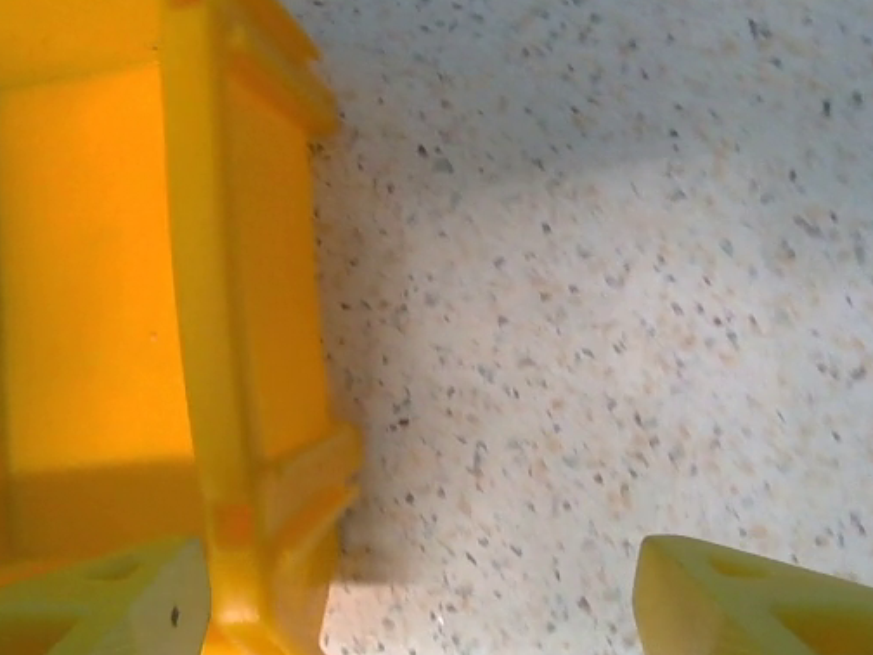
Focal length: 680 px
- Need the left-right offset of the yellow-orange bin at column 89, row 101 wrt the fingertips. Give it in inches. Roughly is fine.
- Left by 4 inches
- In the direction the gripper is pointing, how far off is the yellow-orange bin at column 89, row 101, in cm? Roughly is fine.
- 14 centimeters
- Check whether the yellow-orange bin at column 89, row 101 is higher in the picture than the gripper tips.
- Yes
